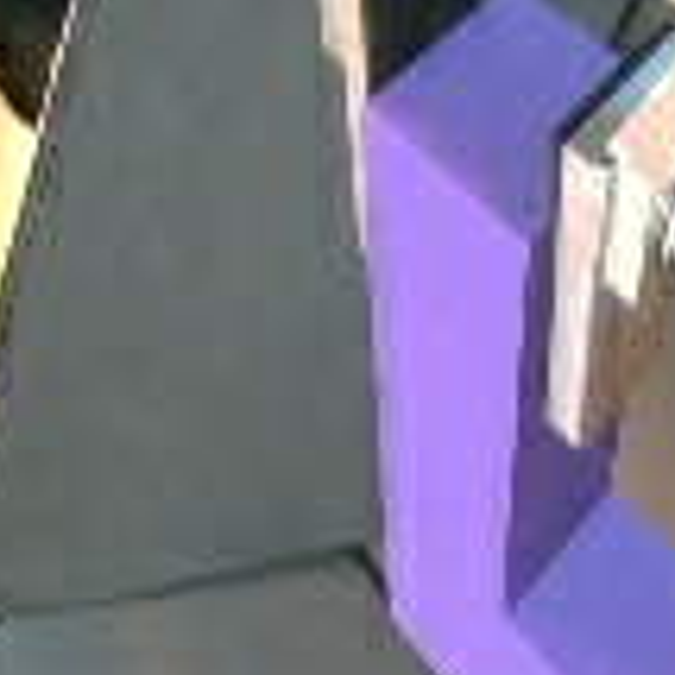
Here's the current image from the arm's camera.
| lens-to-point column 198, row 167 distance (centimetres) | 47.0 |
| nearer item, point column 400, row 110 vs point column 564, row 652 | point column 400, row 110 |
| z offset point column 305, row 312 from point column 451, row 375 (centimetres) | 33.6 |
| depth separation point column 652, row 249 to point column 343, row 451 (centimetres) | 38.9 |
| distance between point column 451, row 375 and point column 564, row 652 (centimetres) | 4.4 |
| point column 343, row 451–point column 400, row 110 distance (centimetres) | 37.3 |
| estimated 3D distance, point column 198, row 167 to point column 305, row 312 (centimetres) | 7.0 |
